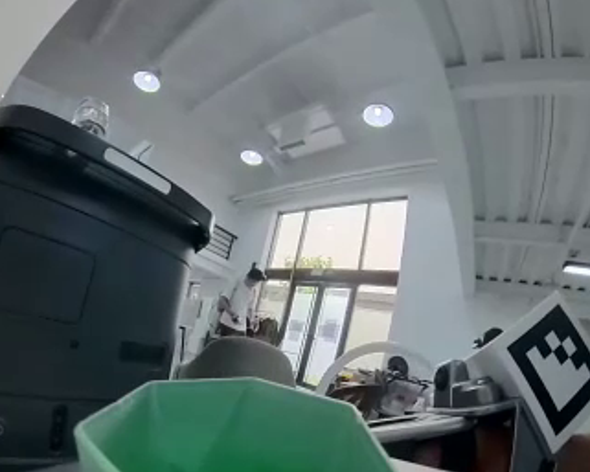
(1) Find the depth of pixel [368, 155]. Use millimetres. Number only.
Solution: 5845
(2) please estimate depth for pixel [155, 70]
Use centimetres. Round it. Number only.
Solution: 455
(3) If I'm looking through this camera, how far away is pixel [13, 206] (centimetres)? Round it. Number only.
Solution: 28
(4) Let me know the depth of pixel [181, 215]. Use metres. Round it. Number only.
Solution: 0.51
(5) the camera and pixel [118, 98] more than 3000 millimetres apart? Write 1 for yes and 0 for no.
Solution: 1
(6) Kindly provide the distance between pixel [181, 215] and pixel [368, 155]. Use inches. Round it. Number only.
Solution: 229
